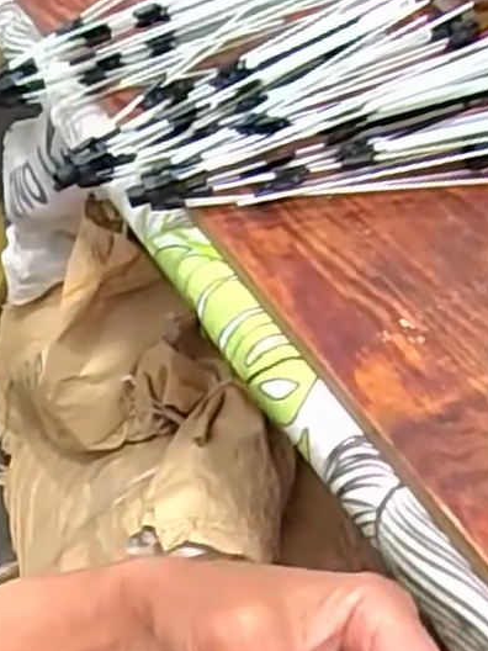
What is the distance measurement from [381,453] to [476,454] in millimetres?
44

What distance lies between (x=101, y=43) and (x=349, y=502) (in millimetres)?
422

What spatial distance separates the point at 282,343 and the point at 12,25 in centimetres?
50.9

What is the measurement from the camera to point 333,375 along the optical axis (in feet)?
1.522

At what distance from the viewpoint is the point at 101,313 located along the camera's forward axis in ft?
3.011

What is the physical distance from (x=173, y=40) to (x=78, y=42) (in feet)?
0.241

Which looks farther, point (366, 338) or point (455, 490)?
point (366, 338)

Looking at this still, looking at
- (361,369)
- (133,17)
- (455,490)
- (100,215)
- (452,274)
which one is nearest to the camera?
(455,490)

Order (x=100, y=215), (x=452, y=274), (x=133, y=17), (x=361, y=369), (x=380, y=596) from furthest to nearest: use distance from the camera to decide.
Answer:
(x=100, y=215) → (x=133, y=17) → (x=452, y=274) → (x=361, y=369) → (x=380, y=596)

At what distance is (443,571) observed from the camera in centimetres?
39.5

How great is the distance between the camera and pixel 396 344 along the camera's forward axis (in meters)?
0.475

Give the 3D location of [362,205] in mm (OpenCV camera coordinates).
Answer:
(75, -75, 566)

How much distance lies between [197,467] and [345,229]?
266 millimetres

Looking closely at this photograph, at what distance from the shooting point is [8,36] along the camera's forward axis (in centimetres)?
84.9

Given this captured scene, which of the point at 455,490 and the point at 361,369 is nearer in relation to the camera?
the point at 455,490

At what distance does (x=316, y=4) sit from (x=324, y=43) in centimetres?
4.9

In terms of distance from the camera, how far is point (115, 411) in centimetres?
93.7

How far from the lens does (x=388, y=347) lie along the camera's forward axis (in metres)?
0.472

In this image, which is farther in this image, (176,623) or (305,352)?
(305,352)

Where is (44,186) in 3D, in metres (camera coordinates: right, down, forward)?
(-0.219, -0.152, 0.977)

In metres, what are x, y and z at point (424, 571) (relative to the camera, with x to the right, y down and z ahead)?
(0.081, 0.110, 0.403)

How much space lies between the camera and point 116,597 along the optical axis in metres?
0.319

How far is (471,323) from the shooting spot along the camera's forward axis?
0.485 meters
